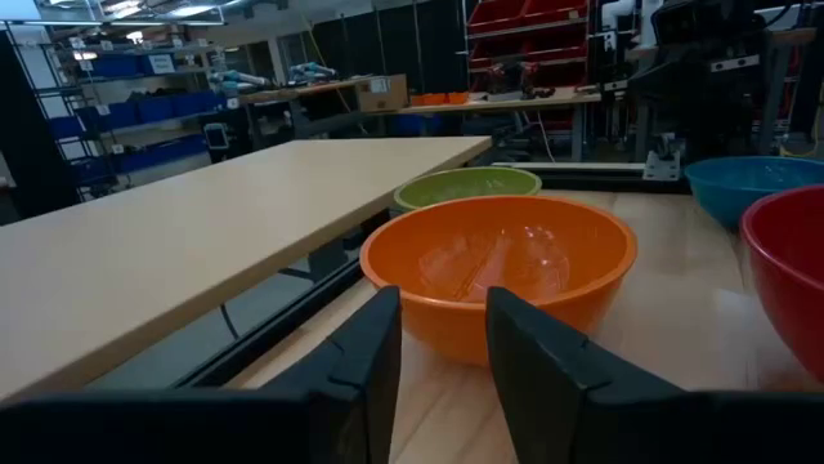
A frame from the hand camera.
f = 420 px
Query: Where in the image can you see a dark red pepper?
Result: I'd need a view that shows the dark red pepper, and this one doesn't.
